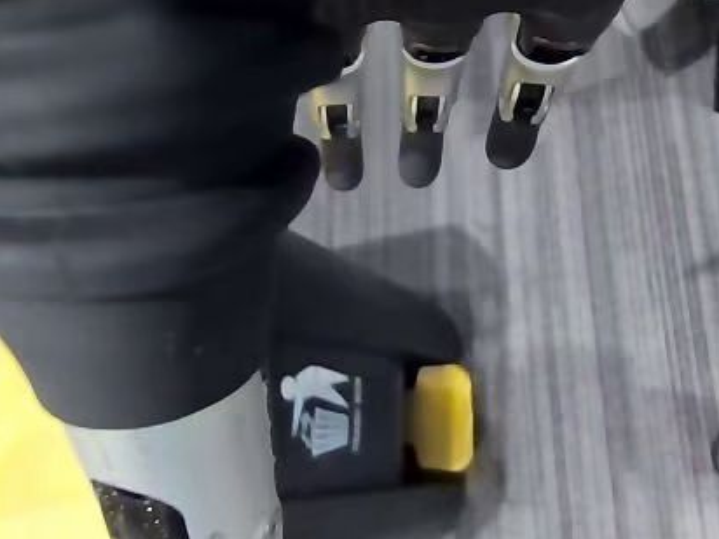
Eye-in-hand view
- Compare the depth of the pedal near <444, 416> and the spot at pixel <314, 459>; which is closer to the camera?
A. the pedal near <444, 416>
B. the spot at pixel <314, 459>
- B. the spot at pixel <314, 459>
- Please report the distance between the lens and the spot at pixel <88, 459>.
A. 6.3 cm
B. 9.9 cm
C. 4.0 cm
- A. 6.3 cm
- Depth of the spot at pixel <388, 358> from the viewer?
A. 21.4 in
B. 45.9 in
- A. 21.4 in
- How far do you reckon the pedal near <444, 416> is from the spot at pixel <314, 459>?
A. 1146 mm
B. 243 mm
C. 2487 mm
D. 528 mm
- B. 243 mm
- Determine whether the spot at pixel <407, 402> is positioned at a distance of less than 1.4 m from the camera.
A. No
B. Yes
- B. Yes
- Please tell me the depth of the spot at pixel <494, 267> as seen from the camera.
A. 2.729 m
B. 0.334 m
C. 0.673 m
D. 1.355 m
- C. 0.673 m
